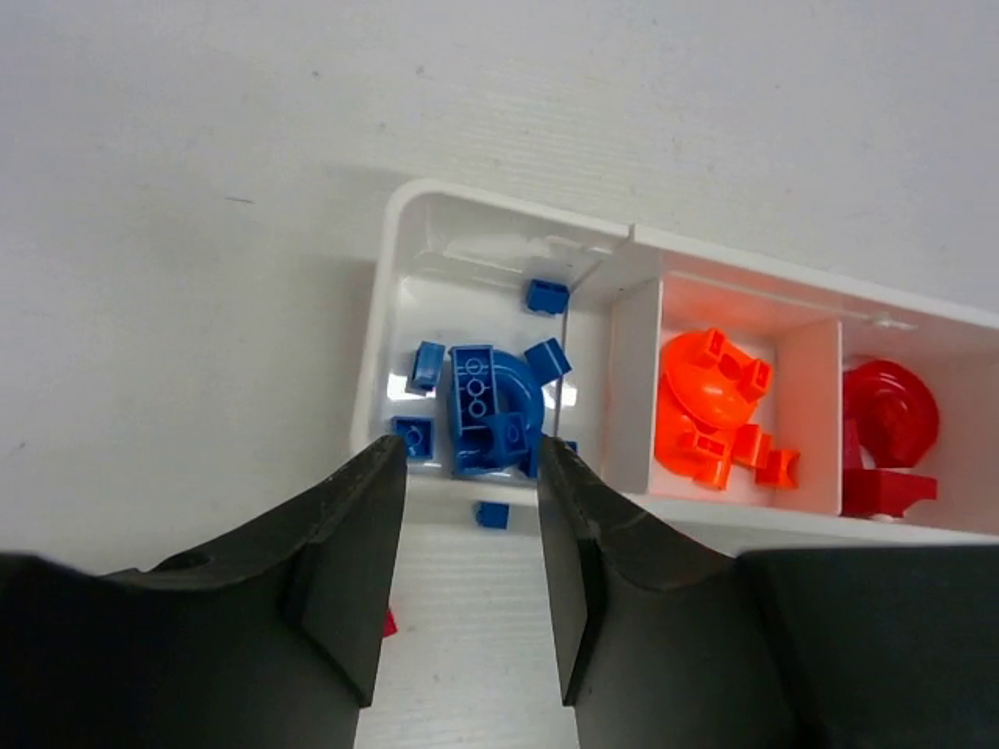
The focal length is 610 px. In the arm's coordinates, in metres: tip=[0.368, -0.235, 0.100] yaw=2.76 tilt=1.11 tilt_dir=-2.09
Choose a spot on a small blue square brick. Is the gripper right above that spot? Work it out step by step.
Small blue square brick: pixel (414, 425)
Going straight down, the gripper lands at: (424, 472)
Error right in the image ≈ -0.006 m
Error up in the image ≈ 0.017 m
Image right, in the arm's axes = (cos(yaw), sin(yaw)) = (cos(2.76), sin(2.76)) = (-0.928, 0.372)
Image up, in the arm's axes = (-sin(yaw), cos(yaw)) = (-0.372, -0.928)
Move = error right · image right + error up · image up = -0.006 · (-0.928, 0.372) + 0.017 · (-0.372, -0.928) = (-0.001, -0.018) m
Goal = tip + move = (0.368, -0.235) + (-0.001, -0.018) = (0.367, -0.253) m
Distance to move = √((-0.001)² + (-0.018)²) = 0.018 m
Lined up (within 0.02 m)? 0.018 < 0.02, so yes
